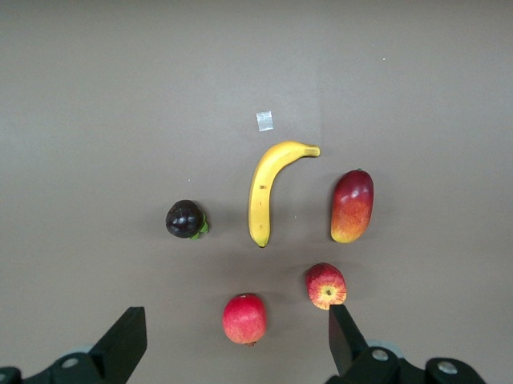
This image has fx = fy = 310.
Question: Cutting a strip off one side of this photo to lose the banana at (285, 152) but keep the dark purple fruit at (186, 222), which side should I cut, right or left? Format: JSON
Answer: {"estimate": "right"}

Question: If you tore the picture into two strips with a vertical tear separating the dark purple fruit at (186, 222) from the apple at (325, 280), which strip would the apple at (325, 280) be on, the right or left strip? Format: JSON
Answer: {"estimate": "right"}

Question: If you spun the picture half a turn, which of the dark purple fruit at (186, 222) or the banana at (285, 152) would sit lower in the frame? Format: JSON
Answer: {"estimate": "the banana"}

